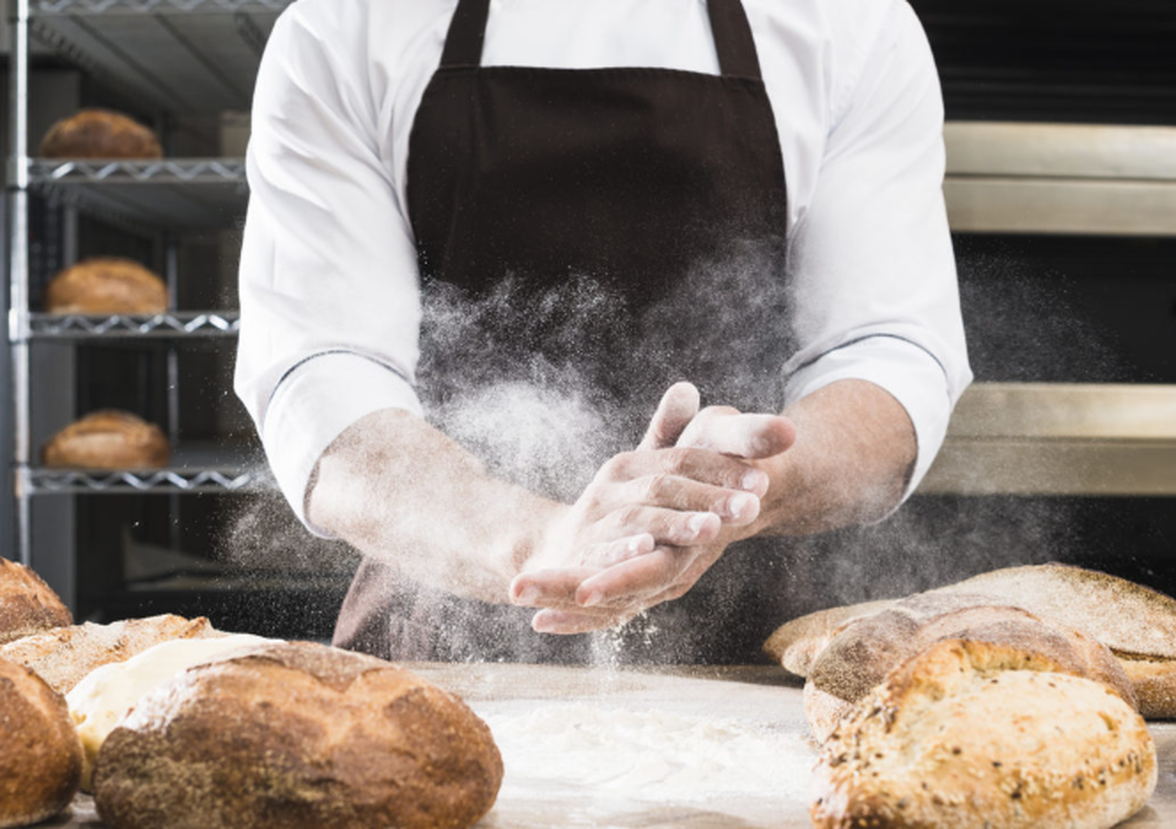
Operator: Whats the length of the bread on shelf at (x=108, y=443)
Answer in a sentence.
Robot: At its longest, the bread on shelf at (x=108, y=443) measures roughly 0.19 m.
Operator: Say how far the bread on shelf at (x=108, y=443) is from the rustic bread loaf at (x=934, y=626). Answer in a sentence.
Robot: From the bread on shelf at (x=108, y=443) to the rustic bread loaf at (x=934, y=626) it is 1.67 m.
Operator: Quick one: the bread on shelf at (x=108, y=443) or the rustic bread loaf at (x=934, y=626), which is farther out from the camera? Answer in a sentence.
Robot: As for the rustic bread loaf at (x=934, y=626) and the bread on shelf at (x=108, y=443), the farther away is the bread on shelf.
